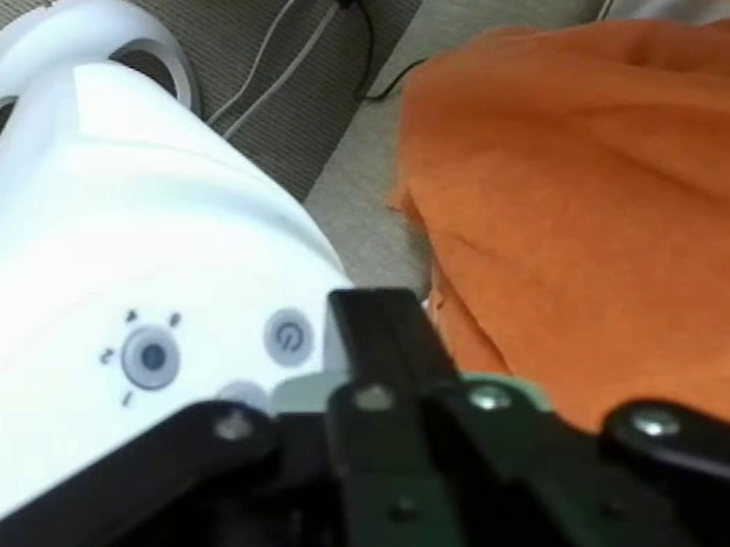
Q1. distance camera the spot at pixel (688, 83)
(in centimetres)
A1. 56.6

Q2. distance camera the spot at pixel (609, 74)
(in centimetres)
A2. 59.7

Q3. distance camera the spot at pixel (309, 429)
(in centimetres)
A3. 13.2

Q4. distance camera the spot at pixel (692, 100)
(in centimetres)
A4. 56.4

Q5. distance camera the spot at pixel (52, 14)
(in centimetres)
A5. 102.8

